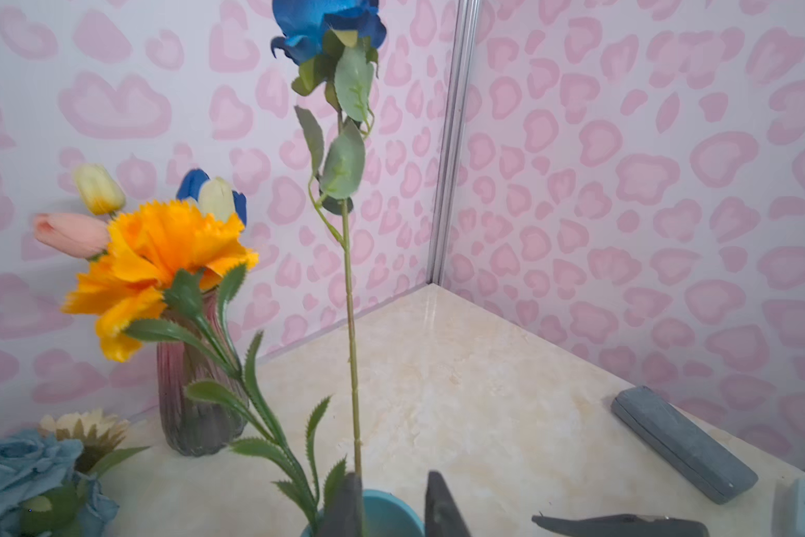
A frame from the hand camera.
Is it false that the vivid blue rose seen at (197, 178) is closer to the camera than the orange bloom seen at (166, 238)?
yes
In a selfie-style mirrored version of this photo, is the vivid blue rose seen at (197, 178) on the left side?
no
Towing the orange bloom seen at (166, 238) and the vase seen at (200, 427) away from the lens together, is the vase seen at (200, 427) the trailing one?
no
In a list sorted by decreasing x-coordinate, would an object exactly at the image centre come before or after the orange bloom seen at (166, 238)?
before
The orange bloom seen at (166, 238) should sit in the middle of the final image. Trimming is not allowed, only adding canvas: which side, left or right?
left
